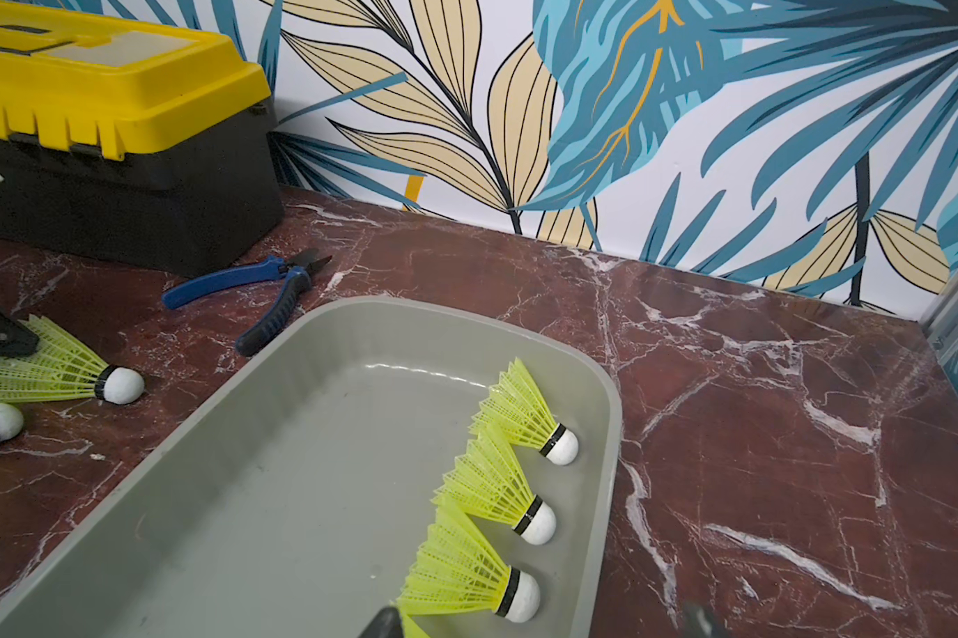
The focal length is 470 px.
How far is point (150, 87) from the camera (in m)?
0.377
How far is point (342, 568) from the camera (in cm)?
29.6
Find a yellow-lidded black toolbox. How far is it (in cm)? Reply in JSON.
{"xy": [116, 116], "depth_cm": 36.4}
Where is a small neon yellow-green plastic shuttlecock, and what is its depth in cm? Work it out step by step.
Location: (460, 578)
Edges: (416, 554), (536, 610)
Size in the image = √((536 − 416)² + (610 − 554)²) = 132 px
Real size ≈ 7.6 cm
Depth = focal length × real size ÷ size in the image = 470 × 7.6 ÷ 132 = 27.1 cm
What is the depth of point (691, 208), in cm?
57.0
